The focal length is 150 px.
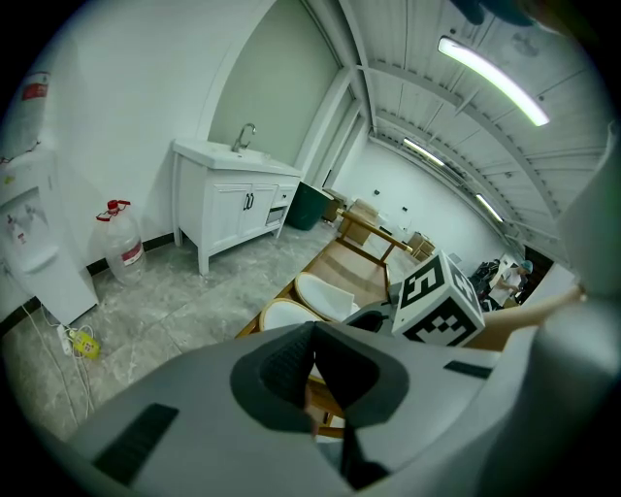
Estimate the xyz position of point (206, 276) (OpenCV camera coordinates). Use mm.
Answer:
(-753, 195, 925)

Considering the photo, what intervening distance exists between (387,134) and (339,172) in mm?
2201

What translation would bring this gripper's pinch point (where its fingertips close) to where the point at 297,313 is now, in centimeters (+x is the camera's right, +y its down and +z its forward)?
(-3.2, 6.8, 15.6)

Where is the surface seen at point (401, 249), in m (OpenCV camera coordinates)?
(2.609, 0.017, 3.805)

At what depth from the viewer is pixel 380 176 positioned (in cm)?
412.3

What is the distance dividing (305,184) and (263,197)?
2.636ft

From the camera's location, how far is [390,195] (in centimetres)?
422.7

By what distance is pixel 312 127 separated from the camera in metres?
1.850

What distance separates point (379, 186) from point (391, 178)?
46.6cm

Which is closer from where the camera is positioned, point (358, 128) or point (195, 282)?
point (195, 282)

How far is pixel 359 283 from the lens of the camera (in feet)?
1.573

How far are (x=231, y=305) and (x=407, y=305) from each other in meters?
1.004

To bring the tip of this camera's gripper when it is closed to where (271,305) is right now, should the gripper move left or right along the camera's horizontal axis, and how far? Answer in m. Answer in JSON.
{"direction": "left", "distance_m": 0.081}

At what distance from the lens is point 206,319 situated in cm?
70.7

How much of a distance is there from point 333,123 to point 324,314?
128.07 inches

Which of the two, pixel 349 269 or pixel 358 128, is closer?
pixel 349 269

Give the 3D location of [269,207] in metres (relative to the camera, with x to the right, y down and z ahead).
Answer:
(-0.351, -0.363, 1.207)

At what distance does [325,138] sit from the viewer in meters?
2.404

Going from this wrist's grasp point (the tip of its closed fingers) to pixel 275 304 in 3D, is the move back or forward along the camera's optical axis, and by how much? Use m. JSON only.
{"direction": "forward", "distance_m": 0.156}

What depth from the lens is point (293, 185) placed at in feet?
4.353

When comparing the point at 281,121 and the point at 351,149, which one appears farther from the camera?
the point at 351,149

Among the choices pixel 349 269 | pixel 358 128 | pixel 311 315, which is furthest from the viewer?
pixel 358 128

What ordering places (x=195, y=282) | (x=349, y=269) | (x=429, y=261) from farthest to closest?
(x=195, y=282)
(x=349, y=269)
(x=429, y=261)

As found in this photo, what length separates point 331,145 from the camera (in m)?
2.731

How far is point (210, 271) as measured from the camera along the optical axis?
0.973 m

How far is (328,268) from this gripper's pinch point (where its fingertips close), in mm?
379

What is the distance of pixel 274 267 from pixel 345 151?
3.599 m
